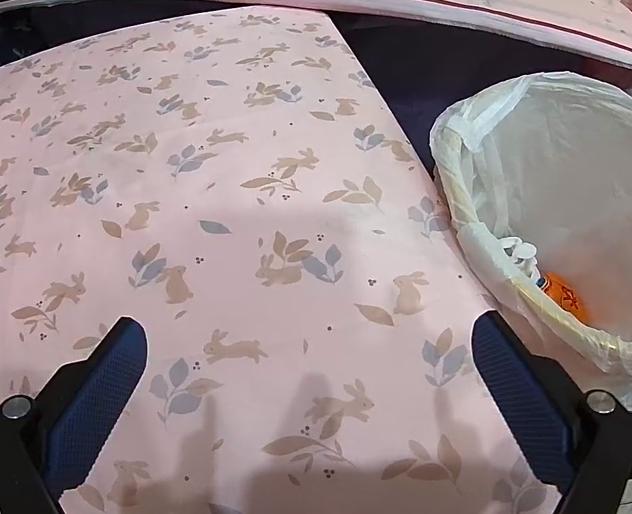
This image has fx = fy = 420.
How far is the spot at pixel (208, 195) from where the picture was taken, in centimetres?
Approximately 25.4cm
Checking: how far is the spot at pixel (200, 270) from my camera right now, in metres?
Approximately 0.223m
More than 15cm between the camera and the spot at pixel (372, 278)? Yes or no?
Yes
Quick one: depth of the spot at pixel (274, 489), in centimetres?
Approximately 16.1cm
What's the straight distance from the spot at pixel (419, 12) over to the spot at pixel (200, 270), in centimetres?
Approximately 35.6cm
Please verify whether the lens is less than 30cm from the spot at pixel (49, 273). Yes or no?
Yes
